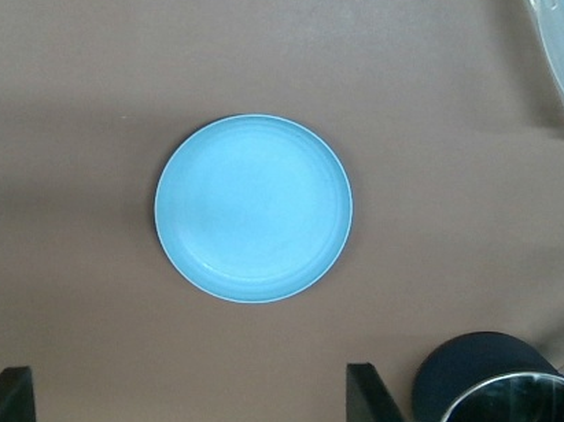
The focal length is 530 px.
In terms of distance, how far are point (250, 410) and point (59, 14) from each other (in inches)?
18.88

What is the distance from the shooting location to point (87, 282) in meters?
0.568

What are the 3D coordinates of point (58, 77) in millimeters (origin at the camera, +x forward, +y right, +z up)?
(508, -225, 135)

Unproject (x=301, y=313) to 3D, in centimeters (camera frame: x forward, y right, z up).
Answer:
(59.9, 2.0, -11.2)

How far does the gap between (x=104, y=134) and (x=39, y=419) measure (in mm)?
348

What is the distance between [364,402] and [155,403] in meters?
0.537

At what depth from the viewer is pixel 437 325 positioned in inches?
24.25

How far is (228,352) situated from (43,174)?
28.2cm

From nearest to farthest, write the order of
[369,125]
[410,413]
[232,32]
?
[232,32] < [369,125] < [410,413]

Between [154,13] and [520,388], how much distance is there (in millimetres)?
521

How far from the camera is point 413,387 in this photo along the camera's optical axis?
63.2 cm

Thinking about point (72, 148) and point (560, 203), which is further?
point (560, 203)

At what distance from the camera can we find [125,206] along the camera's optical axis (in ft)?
1.802

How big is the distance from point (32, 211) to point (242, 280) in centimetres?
23.5

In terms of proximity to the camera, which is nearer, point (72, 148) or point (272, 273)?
point (72, 148)

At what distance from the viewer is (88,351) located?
589 millimetres

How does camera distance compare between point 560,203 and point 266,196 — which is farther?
point 560,203

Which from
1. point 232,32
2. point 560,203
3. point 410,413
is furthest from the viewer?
point 410,413

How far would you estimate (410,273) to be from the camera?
597mm

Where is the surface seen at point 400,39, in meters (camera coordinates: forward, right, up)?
(0.528, 0.116, 0.170)

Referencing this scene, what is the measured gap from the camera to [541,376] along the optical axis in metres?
0.536

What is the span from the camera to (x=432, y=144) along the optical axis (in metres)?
0.560

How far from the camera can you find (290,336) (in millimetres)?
605
